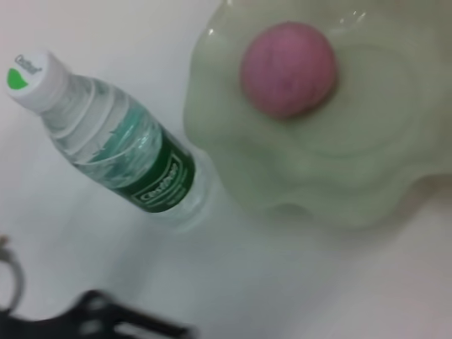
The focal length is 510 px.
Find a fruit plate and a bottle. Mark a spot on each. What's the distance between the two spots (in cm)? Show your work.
Fruit plate: at (359, 161), depth ≈ 35.2 cm
Bottle: at (116, 143), depth ≈ 31.1 cm
Difference in the image plane ≈ 16.2 cm
Depth difference = 35.2 - 31.1 = 4.1 cm
Distance = √(difference in the image plane² + depth difference²) = √(16.2² + 4.1²) = 16.7 cm
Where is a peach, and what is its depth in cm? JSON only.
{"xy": [288, 68], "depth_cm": 34.4}
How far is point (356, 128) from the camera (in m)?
0.362
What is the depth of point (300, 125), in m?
0.381
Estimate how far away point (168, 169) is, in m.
0.348
